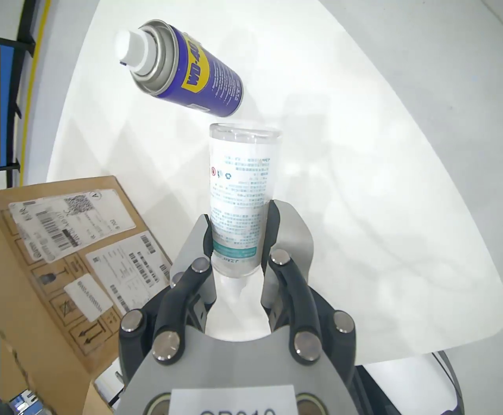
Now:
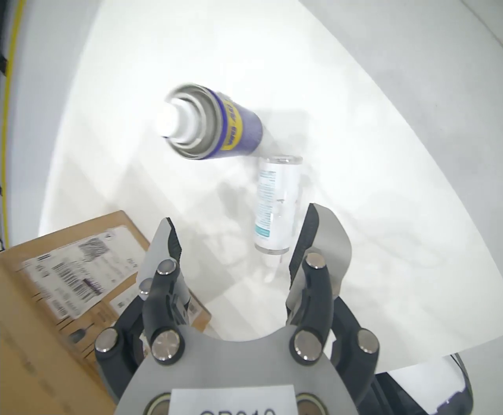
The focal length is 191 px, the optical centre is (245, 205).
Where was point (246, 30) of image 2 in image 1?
out of view
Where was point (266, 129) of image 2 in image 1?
[248, 91]
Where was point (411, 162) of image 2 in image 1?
[393, 126]
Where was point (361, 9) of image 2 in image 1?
out of view
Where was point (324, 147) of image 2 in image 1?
[304, 110]
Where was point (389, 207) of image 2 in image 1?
[369, 176]
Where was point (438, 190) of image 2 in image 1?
[423, 158]
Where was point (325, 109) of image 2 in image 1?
[306, 68]
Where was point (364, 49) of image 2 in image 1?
[346, 7]
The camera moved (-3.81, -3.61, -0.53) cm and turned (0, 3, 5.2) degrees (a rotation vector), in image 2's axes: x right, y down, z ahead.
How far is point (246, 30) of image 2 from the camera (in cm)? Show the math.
Match in image 1: out of view, so can't triangulate
Depth ≈ 16.6 cm
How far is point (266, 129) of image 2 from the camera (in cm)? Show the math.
Match in image 1: (248, 91)
Lens distortion: small
Corrected for the turn = (248, 91) rotated by (0, -3, -5.2) degrees = (228, 91)
Parallax in x = 228 - 266 = -38 px
Pixels from centre = 228 - 245 = -17 px
Depth = (focal length * move right - pixels from centre * move ahead) / parallax = (191 * (-3.81) - (-17) * (-0.53)) / (-38) = (-727.71 - 9.01) / (-38) = -736.72 / (-38) = 19.4 cm
